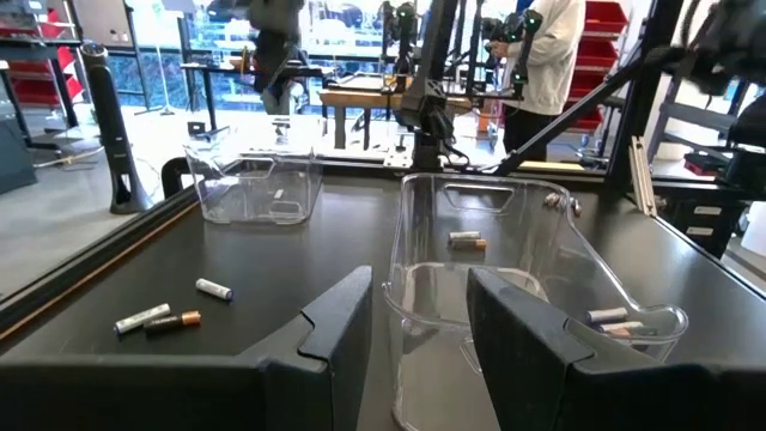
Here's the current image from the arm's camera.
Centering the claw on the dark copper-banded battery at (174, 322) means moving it 0.194 m to the left and 0.142 m down.
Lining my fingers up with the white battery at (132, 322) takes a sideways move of 0.229 m to the left.
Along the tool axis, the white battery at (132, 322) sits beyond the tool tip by 0.181 m.
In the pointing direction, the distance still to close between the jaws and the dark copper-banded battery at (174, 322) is 0.184 m.
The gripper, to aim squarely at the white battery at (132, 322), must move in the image down.
